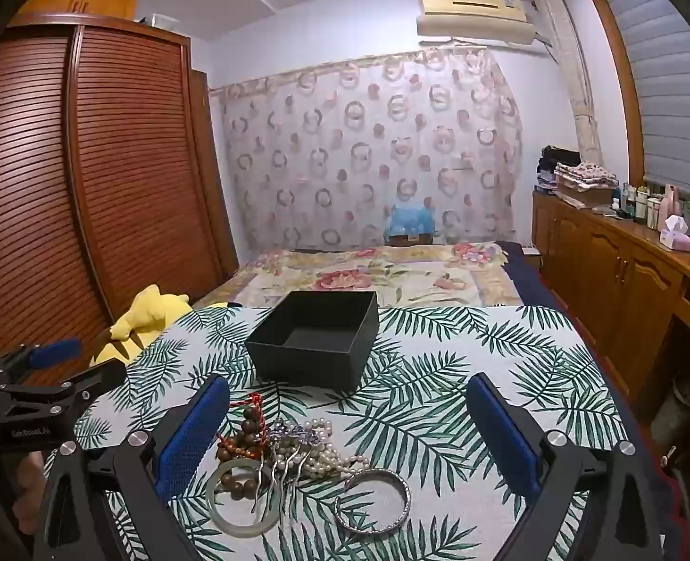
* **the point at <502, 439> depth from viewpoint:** 71 mm
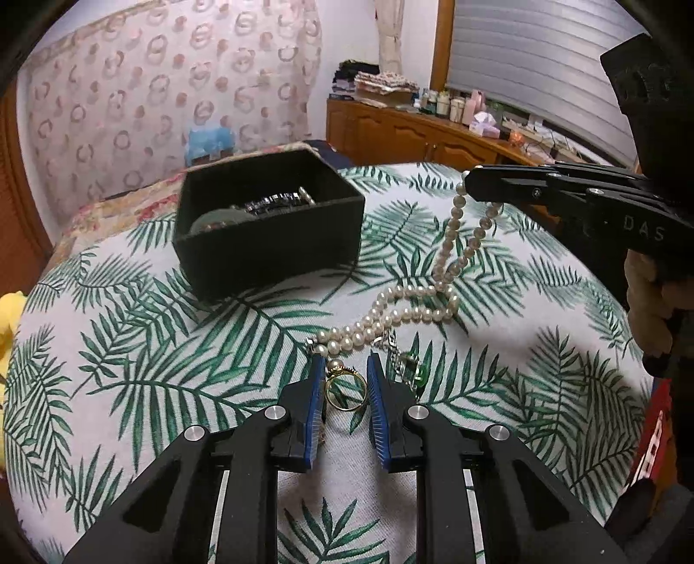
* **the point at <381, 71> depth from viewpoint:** 1495 mm
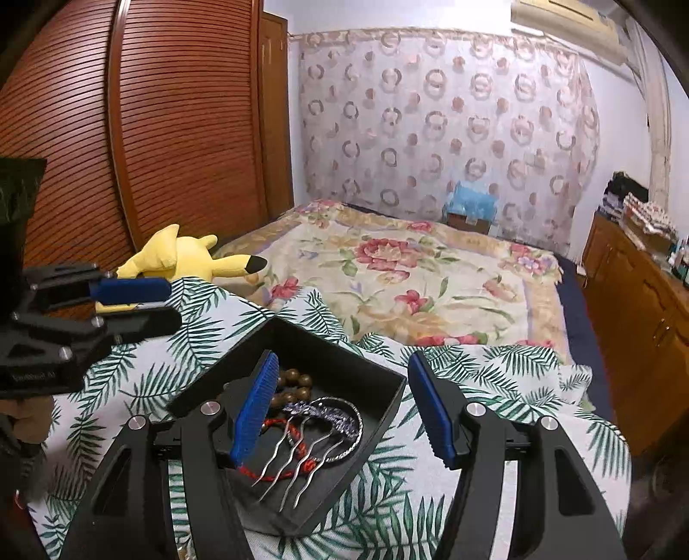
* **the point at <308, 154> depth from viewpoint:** 2044 mm
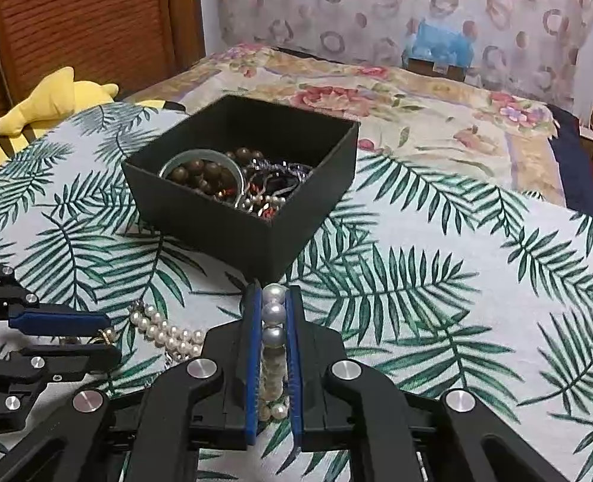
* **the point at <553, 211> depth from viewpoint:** 273 mm
